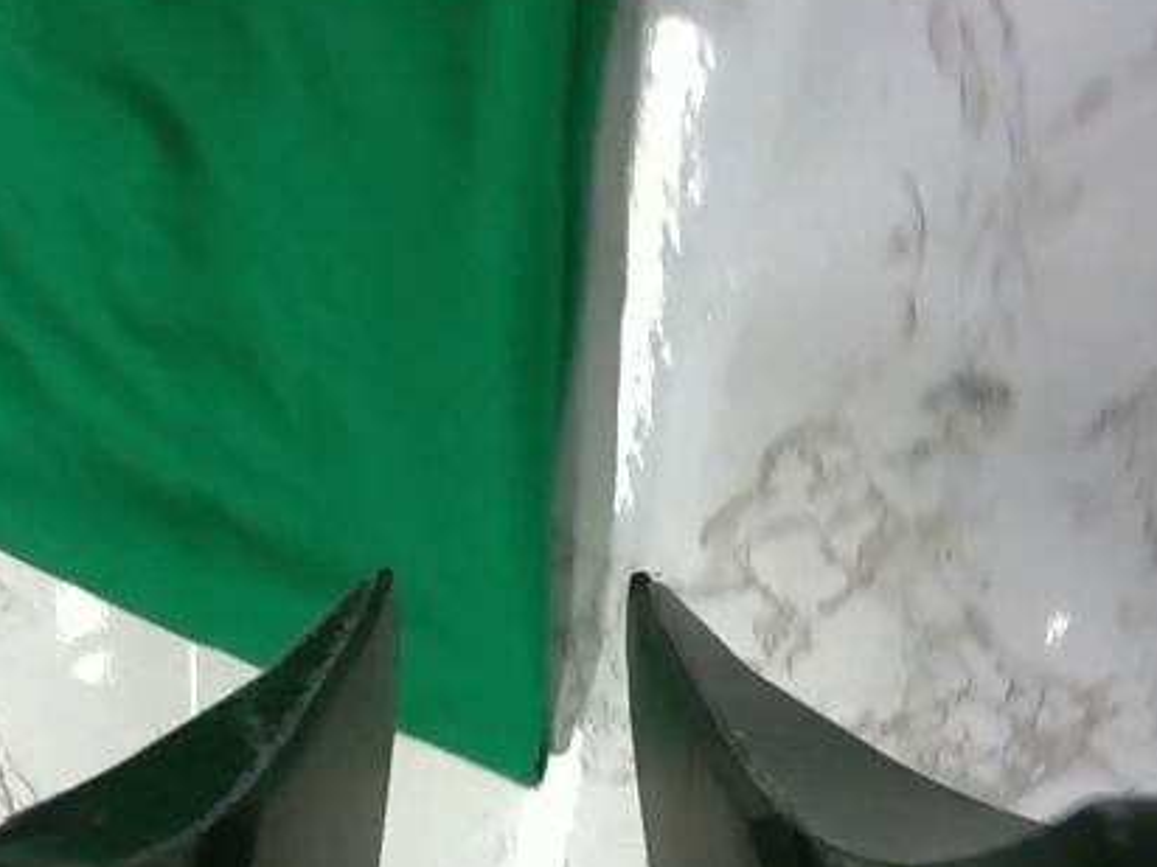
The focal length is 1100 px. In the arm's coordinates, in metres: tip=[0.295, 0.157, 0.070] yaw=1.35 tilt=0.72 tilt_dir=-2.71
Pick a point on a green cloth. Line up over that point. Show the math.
Green cloth: pixel (195, 88)
Spot straight below the gripper: (662, 484)
Offset right in the image: about -0.092 m
Offset up in the image: about 0.068 m
Image right, in the arm's axes = (cos(yaw), sin(yaw)) = (cos(1.35), sin(1.35)) = (0.219, 0.976)
Image up, in the arm's axes = (-sin(yaw), cos(yaw)) = (-0.976, 0.219)
Move = offset right * image right + offset up * image up = -0.092 * (0.219, 0.976) + 0.068 * (-0.976, 0.219) = (-0.087, -0.075) m
New position = tip + move = (0.295, 0.157) + (-0.087, -0.075) = (0.208, 0.082) m
Distance to move = sqrt((-0.087)^2 + (-0.075)^2) = 0.115 m
Lined up before moving (within 0.02 m)? 0.115 >= 0.02, so no
